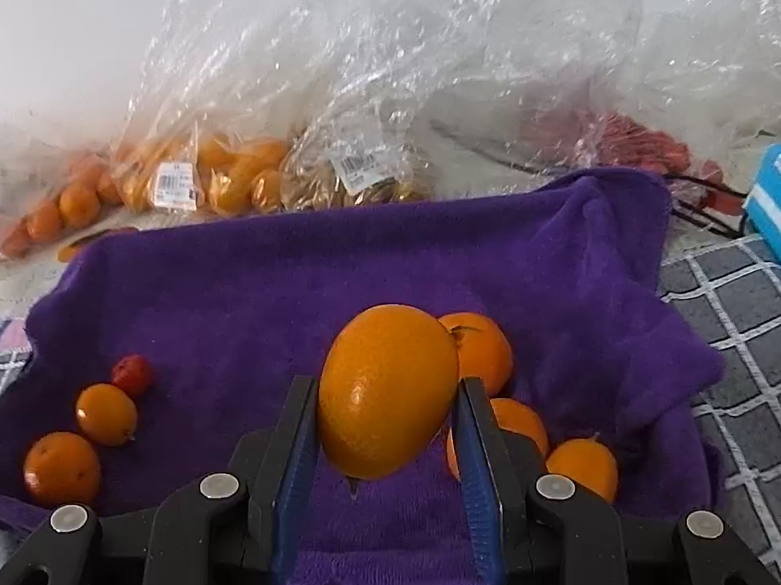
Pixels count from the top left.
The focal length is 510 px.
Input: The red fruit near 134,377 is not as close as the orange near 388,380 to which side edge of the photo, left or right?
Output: right
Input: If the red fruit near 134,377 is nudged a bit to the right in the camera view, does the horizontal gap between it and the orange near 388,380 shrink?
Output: yes
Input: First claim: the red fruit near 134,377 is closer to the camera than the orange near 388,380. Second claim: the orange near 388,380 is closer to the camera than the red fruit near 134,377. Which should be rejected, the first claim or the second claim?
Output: the first claim
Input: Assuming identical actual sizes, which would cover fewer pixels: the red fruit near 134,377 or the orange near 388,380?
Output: the red fruit
